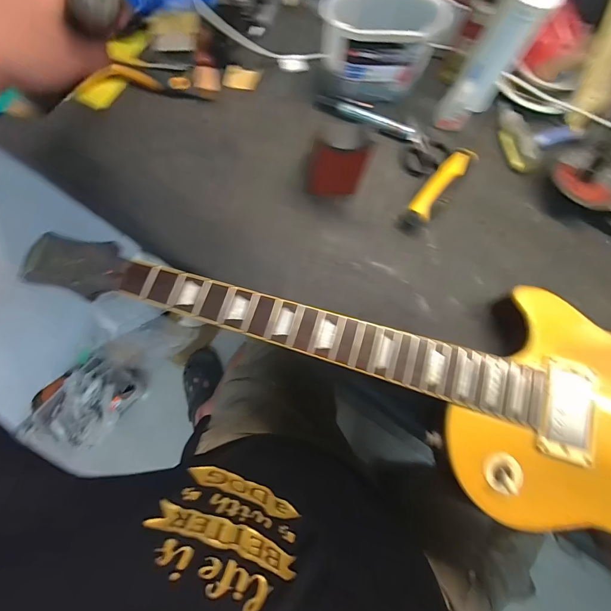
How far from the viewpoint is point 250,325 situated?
0.35 meters

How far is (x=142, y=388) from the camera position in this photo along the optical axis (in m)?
1.00

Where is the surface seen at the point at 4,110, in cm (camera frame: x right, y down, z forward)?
(-39.9, -25.9, 42.2)

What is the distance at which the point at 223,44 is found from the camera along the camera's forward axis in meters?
0.47

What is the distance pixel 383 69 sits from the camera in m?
0.43

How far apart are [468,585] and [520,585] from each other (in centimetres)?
10.1

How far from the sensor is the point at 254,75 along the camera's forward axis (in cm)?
47.0

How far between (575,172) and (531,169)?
0.05 metres

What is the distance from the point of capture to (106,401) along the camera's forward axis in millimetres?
959

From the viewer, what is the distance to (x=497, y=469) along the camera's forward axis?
1.029 feet

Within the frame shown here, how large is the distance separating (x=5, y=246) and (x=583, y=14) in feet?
3.56

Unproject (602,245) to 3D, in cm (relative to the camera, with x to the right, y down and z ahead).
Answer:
(37.7, -7.7, 43.2)

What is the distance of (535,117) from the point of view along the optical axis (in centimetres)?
48.4

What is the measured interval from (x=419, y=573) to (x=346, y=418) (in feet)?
2.12

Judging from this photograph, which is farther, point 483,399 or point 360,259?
point 360,259

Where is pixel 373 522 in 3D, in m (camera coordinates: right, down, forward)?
(0.096, 0.304, 0.469)

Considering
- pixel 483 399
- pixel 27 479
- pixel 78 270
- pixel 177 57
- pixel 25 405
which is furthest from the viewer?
pixel 25 405

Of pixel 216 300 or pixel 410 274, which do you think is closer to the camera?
pixel 216 300

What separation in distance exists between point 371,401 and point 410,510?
574mm

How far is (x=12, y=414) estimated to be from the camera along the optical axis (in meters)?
0.93

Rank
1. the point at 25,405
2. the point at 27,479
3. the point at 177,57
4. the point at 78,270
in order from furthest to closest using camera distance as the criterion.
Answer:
the point at 25,405
the point at 177,57
the point at 78,270
the point at 27,479

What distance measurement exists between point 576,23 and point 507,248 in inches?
11.71

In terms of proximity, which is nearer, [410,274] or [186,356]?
[410,274]
